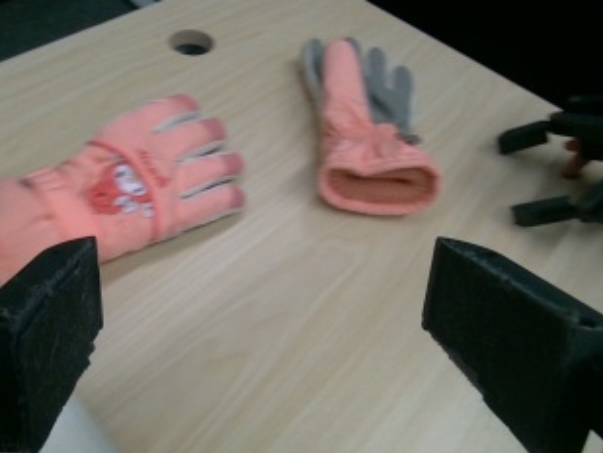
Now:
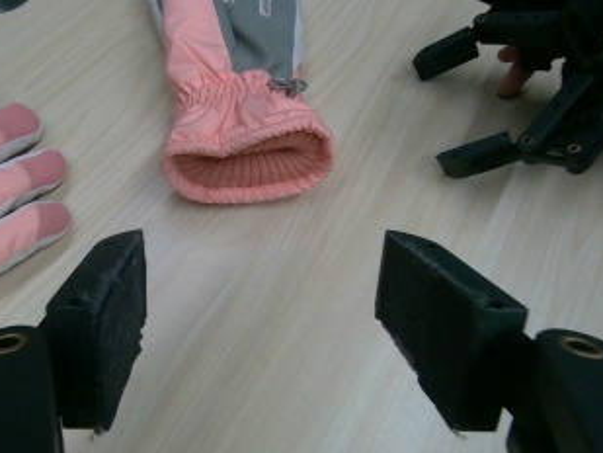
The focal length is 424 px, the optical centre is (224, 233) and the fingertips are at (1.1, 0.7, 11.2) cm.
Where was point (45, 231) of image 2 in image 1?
[233, 204]
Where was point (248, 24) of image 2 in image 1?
[381, 92]
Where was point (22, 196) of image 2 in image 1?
[220, 178]
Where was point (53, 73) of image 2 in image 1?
[230, 103]
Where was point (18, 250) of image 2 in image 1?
[217, 212]
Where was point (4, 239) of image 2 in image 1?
[210, 202]
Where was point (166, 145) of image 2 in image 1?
[326, 162]
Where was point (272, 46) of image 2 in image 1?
[398, 110]
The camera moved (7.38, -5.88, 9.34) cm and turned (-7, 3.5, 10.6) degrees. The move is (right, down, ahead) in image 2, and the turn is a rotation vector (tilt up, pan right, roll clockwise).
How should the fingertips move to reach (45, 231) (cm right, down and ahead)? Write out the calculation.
Same point in image 1: (233, 204)
Lens distortion: small
Without the rotation = (233, 204) rotated by (7, -3.5, -10.6) degrees = (197, 153)
Shift in x = 197 - 45 = 152 px
Pixels from centre = 197 - 224 = -27 px
Depth = (focal length × move right - pixels from centre × move ahead) / shift = (424 × 7.38 - (-27) × 9.34) / 152 = (3129.12 - (-252.18)) / 152 = 3381.3 / 152 = 22.2 cm
Right of the camera = (x - centre x) × depth / focal length = (45 - 224) × 22.2 / 424 = -9.4 cm
Down from the camera = (y - centre y) × depth / focal length = (231 - 233) × 22.2 / 424 = -0.1 cm
From the fingertips = (right, down, depth) - fingertips = (-9.4, -0.1, 22.2) - (1.1, 0.7, 11.2) = (-10.5, -0.8, 11.0) cm
Between the fingers? no
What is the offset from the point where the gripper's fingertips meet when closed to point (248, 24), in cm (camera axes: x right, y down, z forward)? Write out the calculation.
Same point in image 1: (381, 92)
Lens distortion: small
Without the rotation = (381, 92) rotated by (7, -3.5, -10.6) degrees = (326, 10)
Shift in x = 326 - 248 = 78 px
Pixels from centre = 326 - 224 = 102 px
Depth = (focal length × move right - pixels from centre × move ahead) / shift = (424 × 7.38 - 102 × 9.34) / 78 = (3129.12 - 952.68) / 78 = 2176.44 / 78 = 27.9 cm
Right of the camera = (x - centre x) × depth / focal length = (248 - 224) × 27.9 / 424 = 1.6 cm
Down from the camera = (y - centre y) × depth / focal length = (24 - 233) × 27.9 / 424 = -13.8 cm
From the fingertips = (right, down, depth) - fingertips = (1.6, -13.8, 27.9) - (1.1, 0.7, 11.2) = (0.5, -14.5, 16.7) cm
Between the fingers? no
